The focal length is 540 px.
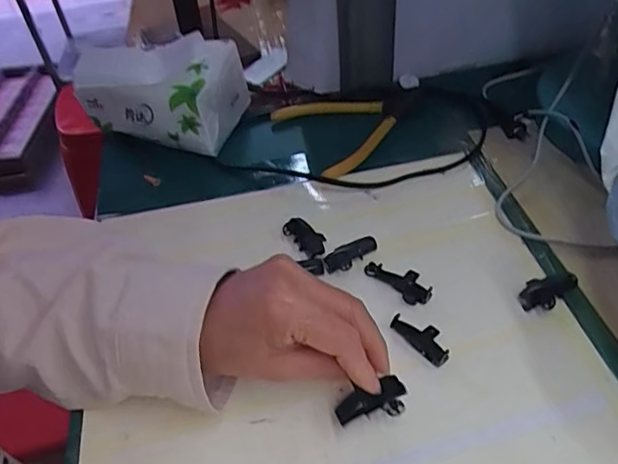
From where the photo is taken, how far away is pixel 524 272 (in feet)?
1.25

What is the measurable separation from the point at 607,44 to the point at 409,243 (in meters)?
0.25

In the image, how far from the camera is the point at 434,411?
1.042 ft

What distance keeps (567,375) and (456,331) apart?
6.9 centimetres

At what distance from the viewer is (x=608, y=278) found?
14.78 inches

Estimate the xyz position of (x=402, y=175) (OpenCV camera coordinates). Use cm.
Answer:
(8.1, -4.9, 46.8)

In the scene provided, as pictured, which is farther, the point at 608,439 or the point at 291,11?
the point at 291,11

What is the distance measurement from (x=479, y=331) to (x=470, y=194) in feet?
0.43

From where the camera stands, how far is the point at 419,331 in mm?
358

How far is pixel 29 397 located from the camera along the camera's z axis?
0.40 m

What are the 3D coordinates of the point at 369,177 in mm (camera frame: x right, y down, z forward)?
(52, -46, 464)

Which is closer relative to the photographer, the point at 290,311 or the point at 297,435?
the point at 290,311

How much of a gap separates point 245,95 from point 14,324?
0.32 m

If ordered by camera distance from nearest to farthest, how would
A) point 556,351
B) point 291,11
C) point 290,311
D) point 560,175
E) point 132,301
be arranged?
point 290,311, point 132,301, point 556,351, point 560,175, point 291,11

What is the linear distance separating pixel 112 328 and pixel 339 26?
1.230ft

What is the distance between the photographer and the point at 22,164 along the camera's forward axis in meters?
1.84

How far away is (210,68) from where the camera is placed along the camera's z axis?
0.48 m

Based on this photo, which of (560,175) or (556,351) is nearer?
(556,351)

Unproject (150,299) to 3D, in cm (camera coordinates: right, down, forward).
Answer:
(-8.7, 3.7, 29.6)

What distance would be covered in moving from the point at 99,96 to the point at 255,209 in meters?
0.18

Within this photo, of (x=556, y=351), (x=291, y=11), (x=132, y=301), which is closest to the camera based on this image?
(x=132, y=301)

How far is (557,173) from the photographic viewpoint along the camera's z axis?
1.472 feet

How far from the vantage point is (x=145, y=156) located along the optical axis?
0.51 metres
